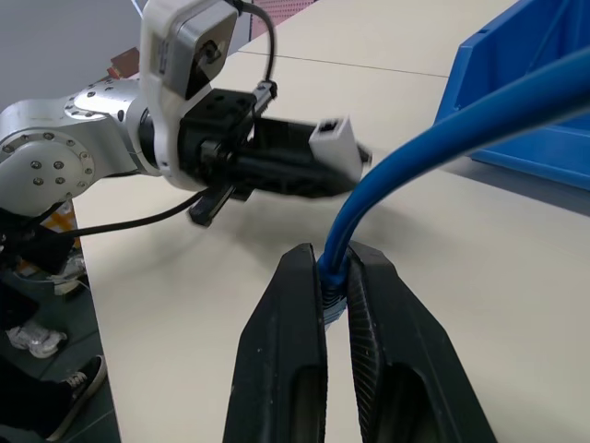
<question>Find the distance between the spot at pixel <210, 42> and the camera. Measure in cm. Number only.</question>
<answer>17.7</answer>
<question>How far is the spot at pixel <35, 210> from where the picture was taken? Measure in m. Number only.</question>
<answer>0.238</answer>
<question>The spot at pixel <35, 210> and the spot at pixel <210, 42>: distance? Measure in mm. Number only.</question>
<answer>165</answer>
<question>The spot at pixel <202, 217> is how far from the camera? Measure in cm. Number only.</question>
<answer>21.0</answer>
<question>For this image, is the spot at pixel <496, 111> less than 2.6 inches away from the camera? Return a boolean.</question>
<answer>True</answer>
